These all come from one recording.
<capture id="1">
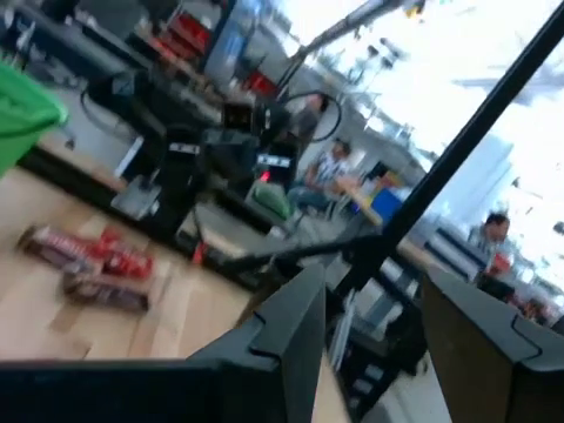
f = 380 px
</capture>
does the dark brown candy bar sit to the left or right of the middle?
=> Left
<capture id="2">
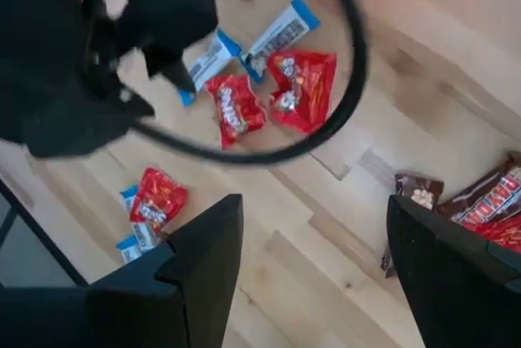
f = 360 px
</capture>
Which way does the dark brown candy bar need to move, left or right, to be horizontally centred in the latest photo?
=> Left
